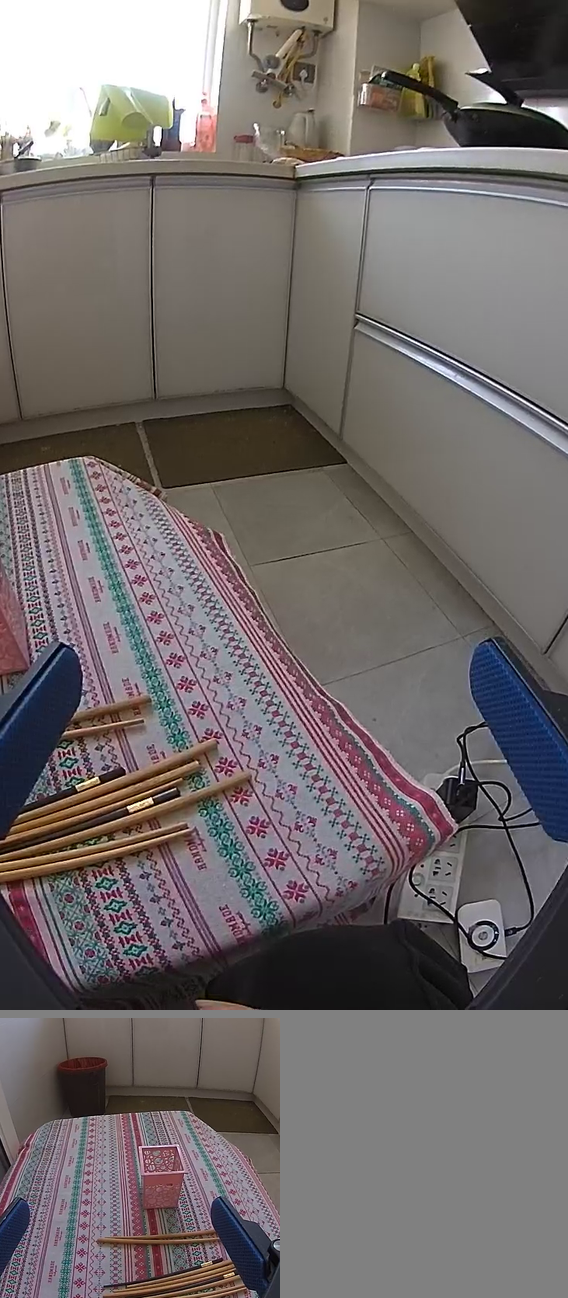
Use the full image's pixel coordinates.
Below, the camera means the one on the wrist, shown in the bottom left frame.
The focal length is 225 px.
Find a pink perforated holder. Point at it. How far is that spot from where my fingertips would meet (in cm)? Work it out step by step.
Where the fingertips would meet: pixel (121, 1196), depth ~ 13.1 cm
Pink perforated holder: pixel (161, 1177), depth ~ 36.1 cm
Ahead = object depth - fingertip depth = 36.1 - 13.1 = 23.0 cm
Right of the fingertips ~ 6.7 cm
Down from the fingertips ~ 3.1 cm
Distance = sqrt(ahead**2 + right**2 + down**2) = sqrt(23.0**2 + 6.7**2 + 3.1**2) = 24.2 cm
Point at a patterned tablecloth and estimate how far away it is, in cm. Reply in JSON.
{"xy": [63, 1191], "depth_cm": 46.0}
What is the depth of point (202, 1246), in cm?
33.8
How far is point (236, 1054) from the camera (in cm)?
116.4
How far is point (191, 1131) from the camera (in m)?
0.627
